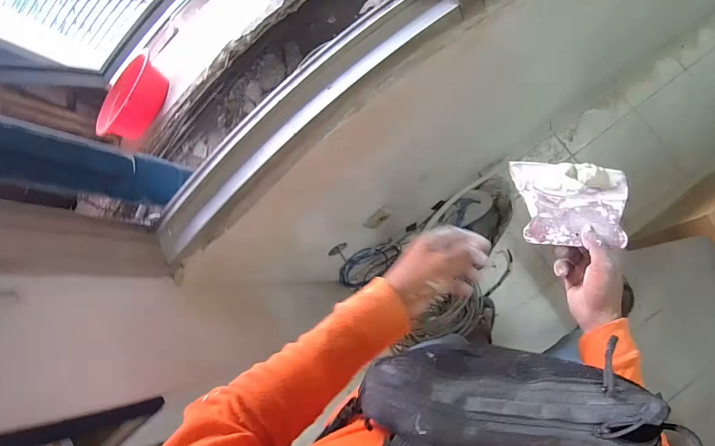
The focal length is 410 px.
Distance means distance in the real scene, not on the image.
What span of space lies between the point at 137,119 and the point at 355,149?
5.244 feet

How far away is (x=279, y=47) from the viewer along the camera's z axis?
1788 millimetres

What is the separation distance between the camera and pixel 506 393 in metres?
0.250

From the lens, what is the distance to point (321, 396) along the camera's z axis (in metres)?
0.371

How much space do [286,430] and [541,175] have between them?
0.433m

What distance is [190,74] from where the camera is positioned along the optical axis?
2.140m

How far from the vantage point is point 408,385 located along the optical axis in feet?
0.790

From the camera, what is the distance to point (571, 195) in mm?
482

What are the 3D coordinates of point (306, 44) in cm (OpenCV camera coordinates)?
(-26.0, -81.8, 177.1)

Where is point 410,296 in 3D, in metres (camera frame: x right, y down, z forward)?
(0.055, 0.077, 0.423)

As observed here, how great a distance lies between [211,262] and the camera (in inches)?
29.16

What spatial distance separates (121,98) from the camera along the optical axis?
6.304ft

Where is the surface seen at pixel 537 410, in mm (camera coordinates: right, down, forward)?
(119, 128, 239)

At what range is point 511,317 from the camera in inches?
47.13
